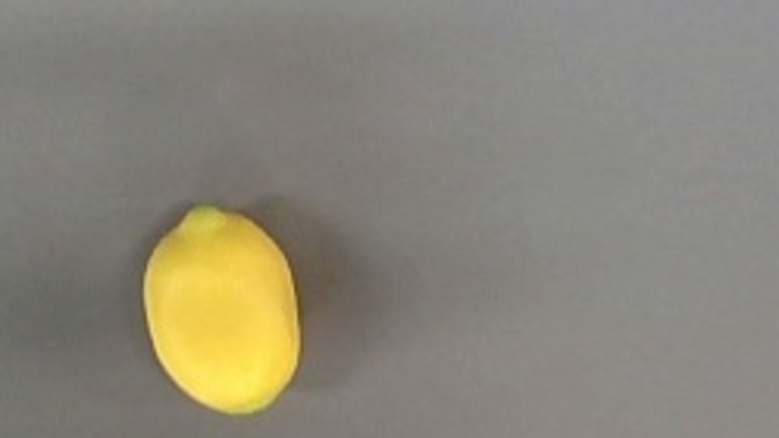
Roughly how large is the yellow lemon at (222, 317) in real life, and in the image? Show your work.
Real size: about 8.2 cm
Endpoints: (222, 211), (222, 411)
Size in the image = 411 - 211 = 200 px
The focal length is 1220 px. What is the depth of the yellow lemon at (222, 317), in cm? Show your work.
Distance from the camera = focal length * real size / size in the image = 1220 * 8.2 / 200 = 50.0 cm
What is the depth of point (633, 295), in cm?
54.8
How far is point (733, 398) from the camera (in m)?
0.564
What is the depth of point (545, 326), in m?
0.551
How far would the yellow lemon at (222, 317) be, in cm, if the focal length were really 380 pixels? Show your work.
Distance from the camera = focal length * real size / size in the image = 380 * 8.2 / 200 = 15.6 cm
